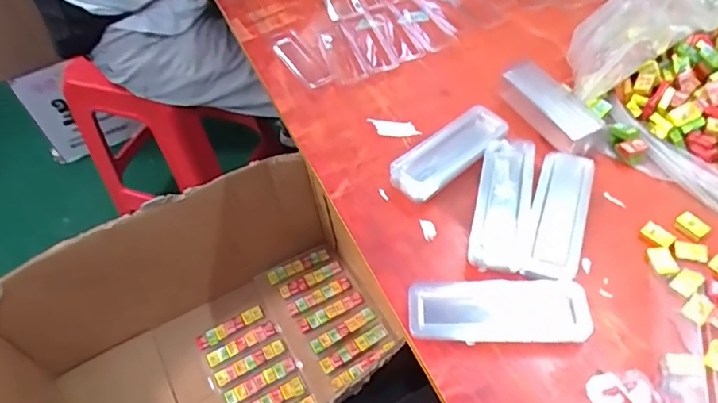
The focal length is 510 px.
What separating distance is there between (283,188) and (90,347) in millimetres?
412

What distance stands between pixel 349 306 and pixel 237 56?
0.523m

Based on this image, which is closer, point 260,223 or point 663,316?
point 663,316

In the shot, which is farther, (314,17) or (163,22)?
(163,22)

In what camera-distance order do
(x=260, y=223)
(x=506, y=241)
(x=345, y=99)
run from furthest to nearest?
1. (x=260, y=223)
2. (x=345, y=99)
3. (x=506, y=241)

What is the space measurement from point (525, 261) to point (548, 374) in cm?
9.8

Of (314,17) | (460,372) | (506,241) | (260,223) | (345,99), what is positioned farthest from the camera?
(260,223)

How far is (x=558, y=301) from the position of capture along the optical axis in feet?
1.335

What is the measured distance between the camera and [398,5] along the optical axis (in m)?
0.760

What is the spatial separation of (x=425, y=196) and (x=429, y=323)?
0.490 feet

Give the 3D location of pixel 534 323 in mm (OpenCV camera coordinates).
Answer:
(141, 98, 405)

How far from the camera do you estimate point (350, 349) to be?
2.767 ft

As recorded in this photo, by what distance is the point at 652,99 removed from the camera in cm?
53.7

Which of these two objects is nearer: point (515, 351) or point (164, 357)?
point (515, 351)

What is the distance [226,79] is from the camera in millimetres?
973

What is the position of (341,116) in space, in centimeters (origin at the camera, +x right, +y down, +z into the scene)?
(-2.1, -10.2, 60.5)

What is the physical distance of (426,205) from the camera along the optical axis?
51.1 cm

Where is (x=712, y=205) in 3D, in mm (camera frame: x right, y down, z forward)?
(334, 4, 479)

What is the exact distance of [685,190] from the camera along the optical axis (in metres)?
0.497

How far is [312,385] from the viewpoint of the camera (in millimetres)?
833

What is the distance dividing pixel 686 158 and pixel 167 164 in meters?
1.216

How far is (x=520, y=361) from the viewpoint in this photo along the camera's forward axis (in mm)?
400

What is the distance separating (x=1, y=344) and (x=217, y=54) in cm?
59.8
